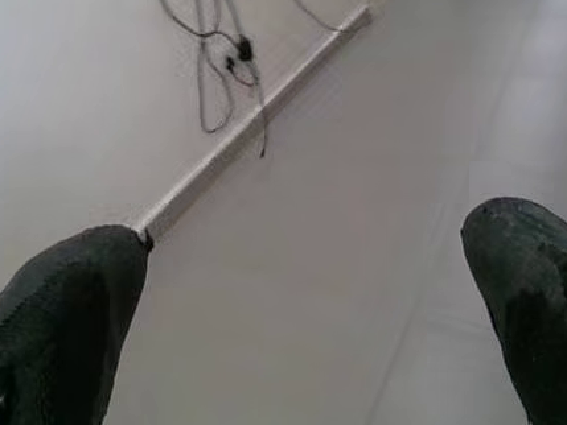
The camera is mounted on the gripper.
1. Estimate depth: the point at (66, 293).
Roughly 75 millimetres from the viewpoint.
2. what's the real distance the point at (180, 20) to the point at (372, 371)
I'd say 867 millimetres.
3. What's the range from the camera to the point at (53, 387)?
Approximately 69 millimetres.
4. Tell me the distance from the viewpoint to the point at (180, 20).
About 1224 millimetres.
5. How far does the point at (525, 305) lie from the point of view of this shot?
83 millimetres or so.
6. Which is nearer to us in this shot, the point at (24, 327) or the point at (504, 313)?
That's the point at (24, 327).
